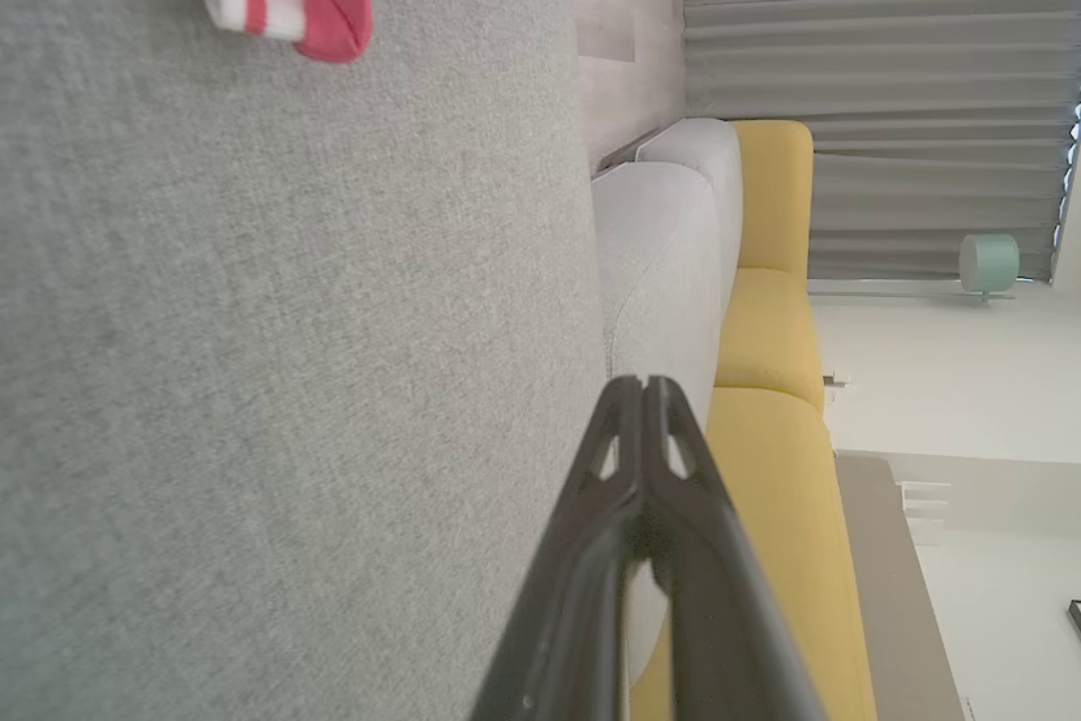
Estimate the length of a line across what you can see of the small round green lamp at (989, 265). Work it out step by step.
Actual size: about 32.4 cm
Edges: (989, 234), (989, 300)
Size in pixels = 300 - 234 = 66 px
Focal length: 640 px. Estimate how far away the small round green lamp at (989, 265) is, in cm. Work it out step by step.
Depth = focal length * actual size / size in pixels = 640 * 32.4 / 66 = 314.2 cm
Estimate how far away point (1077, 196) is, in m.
3.40
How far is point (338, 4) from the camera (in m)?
0.12
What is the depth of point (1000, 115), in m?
3.33
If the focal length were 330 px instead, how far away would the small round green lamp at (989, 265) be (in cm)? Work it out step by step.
Depth = focal length * actual size / size in pixels = 330 * 32.4 / 66 = 162.0 cm
